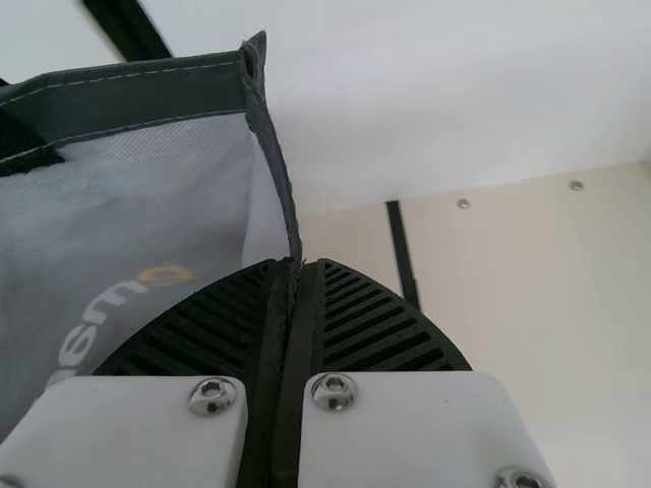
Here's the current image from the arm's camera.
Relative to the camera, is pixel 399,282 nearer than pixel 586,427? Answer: No
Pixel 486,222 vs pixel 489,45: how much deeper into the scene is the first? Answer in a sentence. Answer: The range offset of pixel 486,222 beyond pixel 489,45 is 0.166 m.
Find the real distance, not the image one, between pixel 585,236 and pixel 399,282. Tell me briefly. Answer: Straight-line distance, pixel 585,236 to pixel 399,282: 0.226 m.
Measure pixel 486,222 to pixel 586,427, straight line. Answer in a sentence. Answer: Pixel 486,222 and pixel 586,427 sit about 0.243 m from each other.
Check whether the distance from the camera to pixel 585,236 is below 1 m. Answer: Yes
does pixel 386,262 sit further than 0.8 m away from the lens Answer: No
